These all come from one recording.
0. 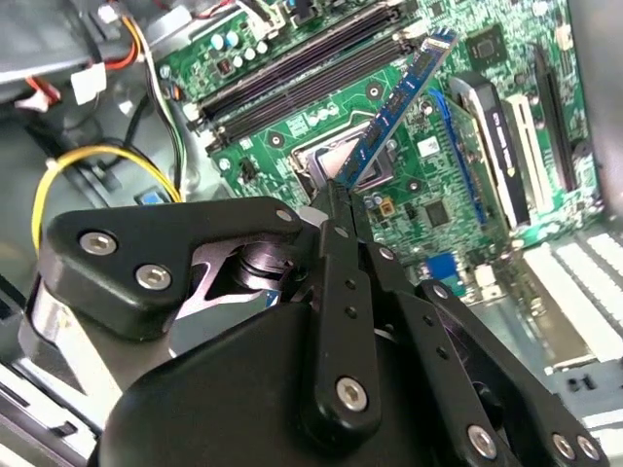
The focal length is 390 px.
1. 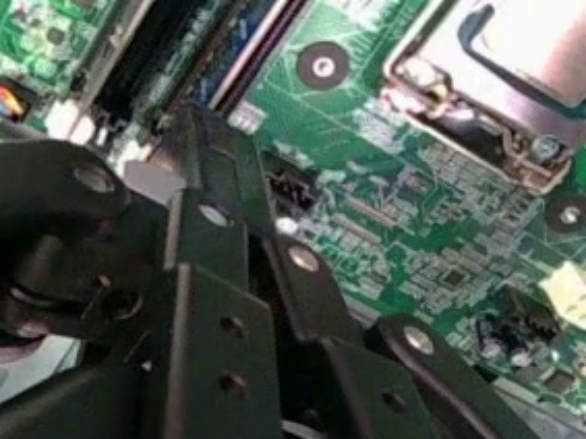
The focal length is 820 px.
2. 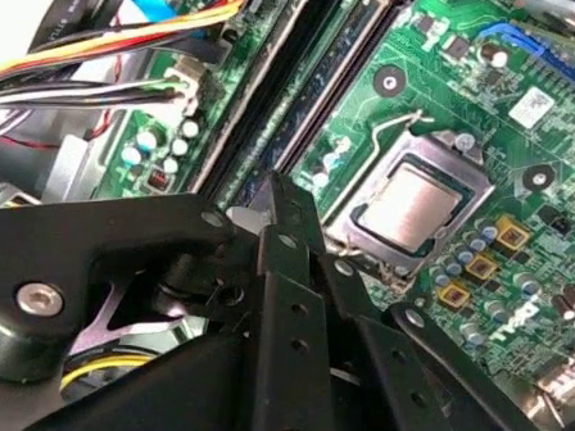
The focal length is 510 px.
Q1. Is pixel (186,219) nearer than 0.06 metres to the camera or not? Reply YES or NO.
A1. NO

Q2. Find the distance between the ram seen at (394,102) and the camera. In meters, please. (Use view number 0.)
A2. 0.178 metres

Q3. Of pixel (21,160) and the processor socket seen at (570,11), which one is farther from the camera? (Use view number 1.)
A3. The processor socket seen at (570,11)

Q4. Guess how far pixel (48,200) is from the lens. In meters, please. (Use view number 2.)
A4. 0.225 metres

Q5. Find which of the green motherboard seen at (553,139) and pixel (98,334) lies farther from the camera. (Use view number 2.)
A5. The green motherboard seen at (553,139)

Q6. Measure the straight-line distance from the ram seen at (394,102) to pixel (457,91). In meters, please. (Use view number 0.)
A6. 0.059 metres

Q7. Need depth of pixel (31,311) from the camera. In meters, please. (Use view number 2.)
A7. 0.068 metres

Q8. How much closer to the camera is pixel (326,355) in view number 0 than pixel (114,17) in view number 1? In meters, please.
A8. 0.105 metres

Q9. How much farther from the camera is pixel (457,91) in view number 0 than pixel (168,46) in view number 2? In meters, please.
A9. 0.065 metres

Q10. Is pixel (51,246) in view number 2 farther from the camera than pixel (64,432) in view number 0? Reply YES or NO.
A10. NO

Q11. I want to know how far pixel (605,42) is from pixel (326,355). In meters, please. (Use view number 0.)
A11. 0.247 metres

